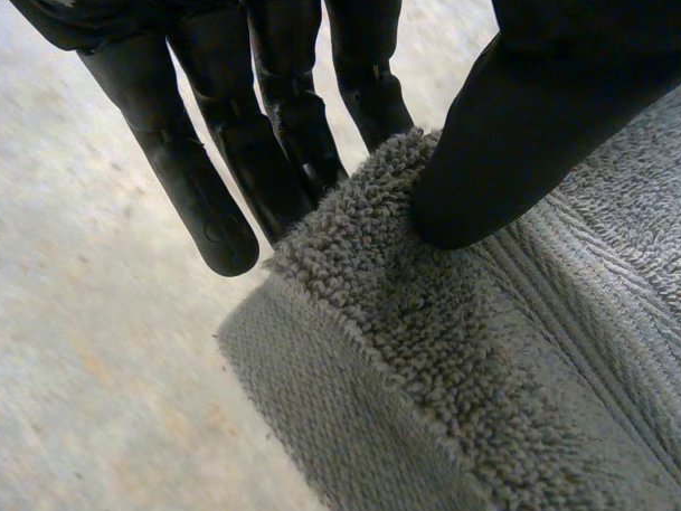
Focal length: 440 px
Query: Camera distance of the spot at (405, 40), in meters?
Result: Roughly 0.918 m
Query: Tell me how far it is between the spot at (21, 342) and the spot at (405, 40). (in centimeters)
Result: Roughly 88.6 cm
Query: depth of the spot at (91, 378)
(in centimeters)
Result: Roughly 66.1 cm
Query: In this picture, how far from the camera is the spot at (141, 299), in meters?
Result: Roughly 0.703 m
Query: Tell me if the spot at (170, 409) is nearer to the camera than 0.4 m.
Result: No
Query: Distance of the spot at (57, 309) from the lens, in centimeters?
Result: Roughly 68.3 cm
